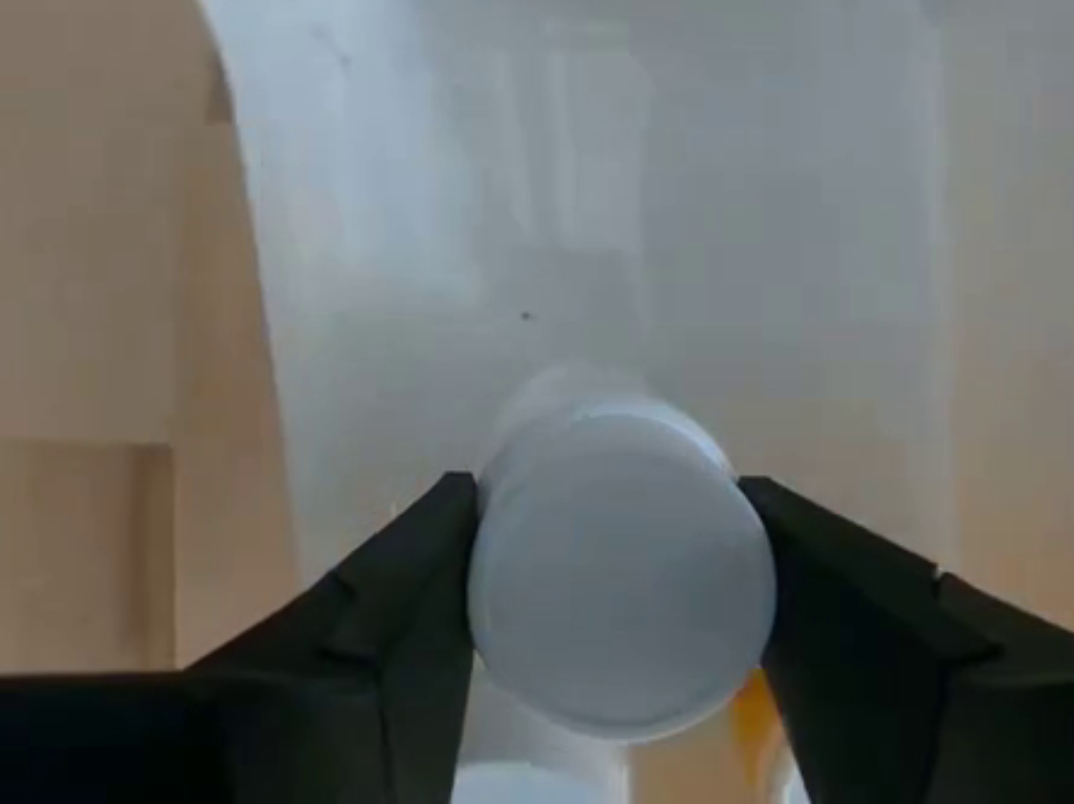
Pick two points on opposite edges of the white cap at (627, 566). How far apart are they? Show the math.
Actual size ~ 3.3 cm
Edges: (476, 546), (772, 587)
Apparent size = sqrt((772 - 476)**2 + (587 - 546)**2) = 299 px
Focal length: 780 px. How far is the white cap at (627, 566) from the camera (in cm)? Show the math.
Depth = focal length * actual size / apparent size = 780 * 3.3 / 299 = 8.6 cm
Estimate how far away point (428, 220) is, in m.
0.17
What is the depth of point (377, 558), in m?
0.08
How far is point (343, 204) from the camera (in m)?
0.16
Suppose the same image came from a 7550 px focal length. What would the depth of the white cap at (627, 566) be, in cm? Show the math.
Depth = focal length * actual size / apparent size = 7550 * 3.3 / 299 = 83.3 cm
